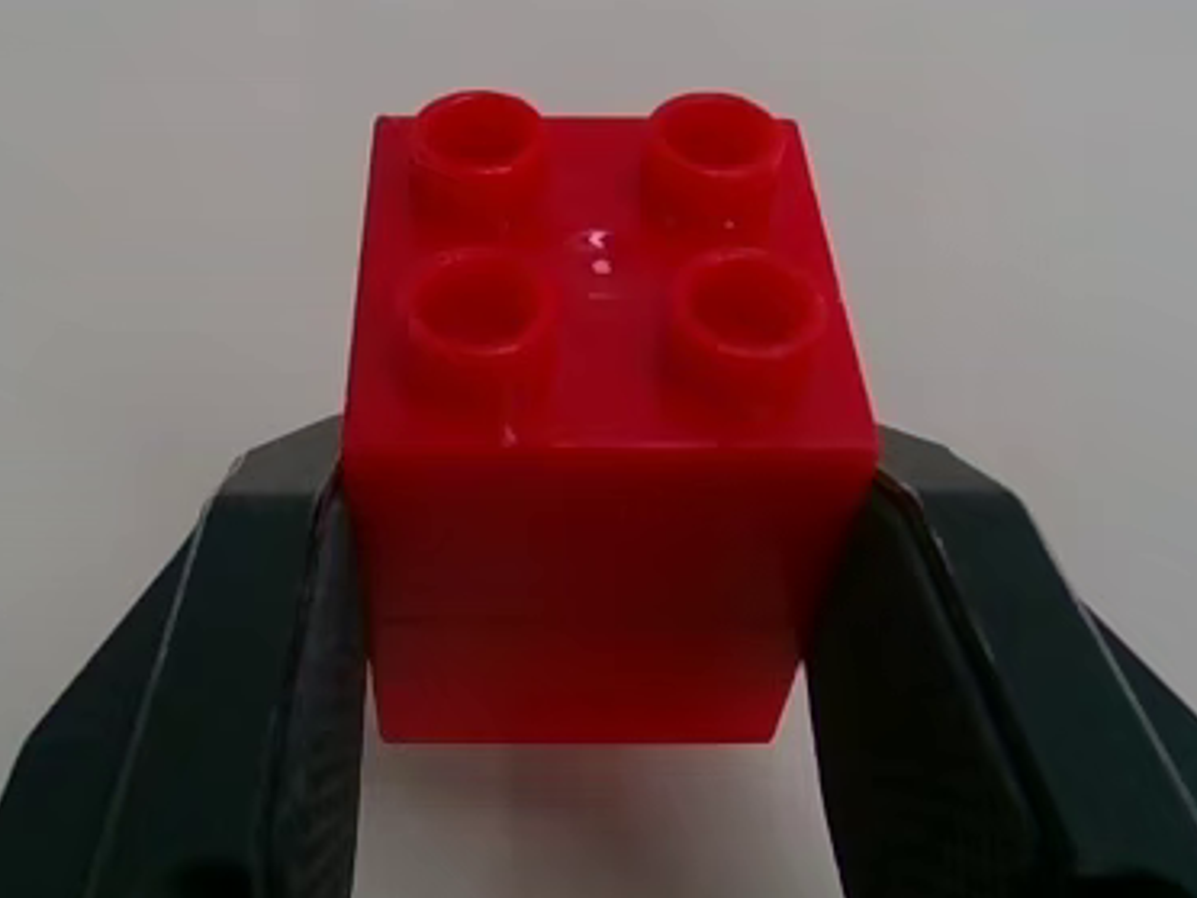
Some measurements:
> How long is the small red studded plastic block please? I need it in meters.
About 0.047 m.
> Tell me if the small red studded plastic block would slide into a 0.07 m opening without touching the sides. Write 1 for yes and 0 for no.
1
